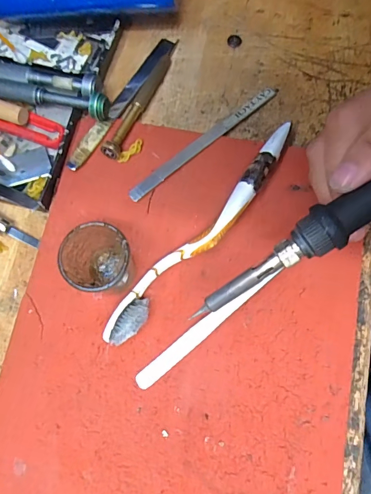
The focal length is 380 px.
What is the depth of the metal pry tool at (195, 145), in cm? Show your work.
Edges: (130, 198), (272, 89)
Real size across the line of sight ~ 12.4 cm
Size in the image = sqrt((272 - 130)**2 + (198 - 89)**2) = 179 px
Distance = focal length * real size / size in the image = 380 * 12.4 / 179 = 26.3 cm
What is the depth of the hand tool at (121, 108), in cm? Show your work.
Edges: (170, 41), (68, 168)
Real size across the line of sight ~ 11.7 cm
Size in the image = sqrt((170 - 68)**2 + (168 - 41)**2) = 163 px
Distance = focal length * real size / size in the image = 380 * 11.7 / 163 = 27.3 cm
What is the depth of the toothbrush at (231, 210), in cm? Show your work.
Edges: (290, 130), (102, 339)
Real size across the line of sight ~ 17.6 cm
Size in the image = sqrt((290 - 102)**2 + (339 - 130)**2) = 281 px
Distance = focal length * real size / size in the image = 380 * 17.6 / 281 = 23.8 cm
